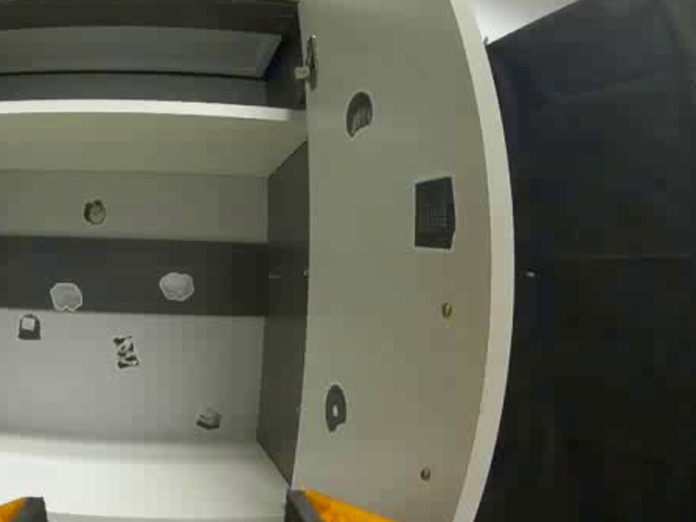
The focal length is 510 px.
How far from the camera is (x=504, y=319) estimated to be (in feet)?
0.757

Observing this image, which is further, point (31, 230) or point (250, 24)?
point (31, 230)

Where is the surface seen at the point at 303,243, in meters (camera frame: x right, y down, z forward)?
(-0.049, -0.022, 0.552)

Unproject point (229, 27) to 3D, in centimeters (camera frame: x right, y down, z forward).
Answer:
(-12.2, -33.1, 54.8)

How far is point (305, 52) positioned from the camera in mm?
473

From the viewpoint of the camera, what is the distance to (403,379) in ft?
0.960

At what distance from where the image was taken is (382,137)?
13.04 inches

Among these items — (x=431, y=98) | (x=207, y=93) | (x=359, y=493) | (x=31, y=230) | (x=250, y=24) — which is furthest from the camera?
(x=207, y=93)

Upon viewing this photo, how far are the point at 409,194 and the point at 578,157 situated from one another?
33.83 inches

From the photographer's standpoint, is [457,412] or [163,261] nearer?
[457,412]

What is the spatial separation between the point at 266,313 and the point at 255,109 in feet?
1.160

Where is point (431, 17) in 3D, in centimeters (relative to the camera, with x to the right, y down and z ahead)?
(6.2, -15.8, 26.3)

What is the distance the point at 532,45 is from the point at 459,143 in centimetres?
109.2

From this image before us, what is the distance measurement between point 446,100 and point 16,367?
0.679 metres

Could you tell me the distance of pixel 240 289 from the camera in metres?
0.720

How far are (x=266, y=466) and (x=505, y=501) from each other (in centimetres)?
72.6

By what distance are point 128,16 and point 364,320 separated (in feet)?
1.550

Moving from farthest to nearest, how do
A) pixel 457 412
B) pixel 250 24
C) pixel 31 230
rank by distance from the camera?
pixel 31 230 → pixel 250 24 → pixel 457 412

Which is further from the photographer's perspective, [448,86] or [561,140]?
[561,140]

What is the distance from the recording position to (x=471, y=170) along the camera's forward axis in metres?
0.243

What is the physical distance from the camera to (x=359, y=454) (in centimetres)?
32.6

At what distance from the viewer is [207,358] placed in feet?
2.285

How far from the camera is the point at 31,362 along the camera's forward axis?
0.595 m
